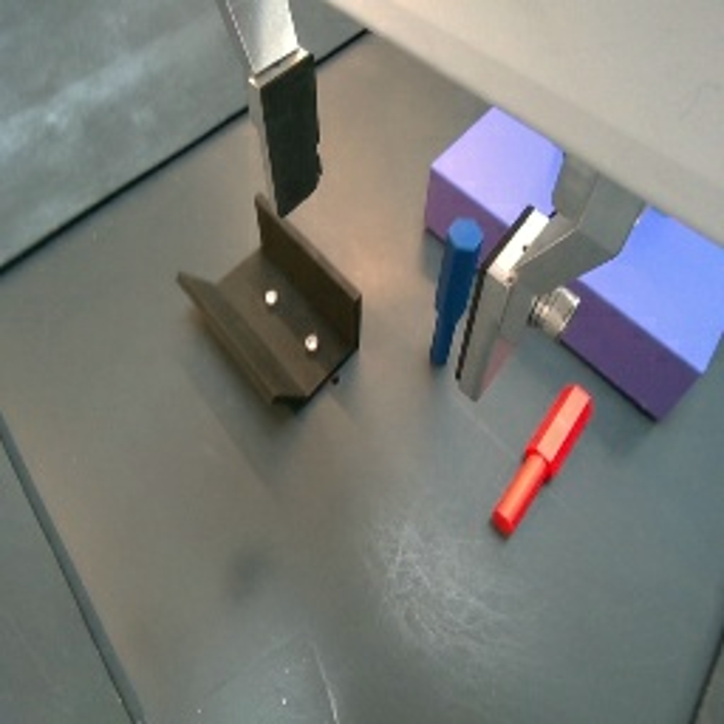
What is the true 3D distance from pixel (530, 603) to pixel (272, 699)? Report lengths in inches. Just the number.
6.4
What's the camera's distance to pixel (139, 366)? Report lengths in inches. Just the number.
13.8
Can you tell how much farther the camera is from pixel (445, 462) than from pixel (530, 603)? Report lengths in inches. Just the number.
1.6
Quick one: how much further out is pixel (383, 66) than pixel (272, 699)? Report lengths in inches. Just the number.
11.6
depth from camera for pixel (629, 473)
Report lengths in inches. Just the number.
12.3
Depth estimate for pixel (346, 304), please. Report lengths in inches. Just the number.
13.0
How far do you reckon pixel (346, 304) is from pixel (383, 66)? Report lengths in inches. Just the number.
12.9
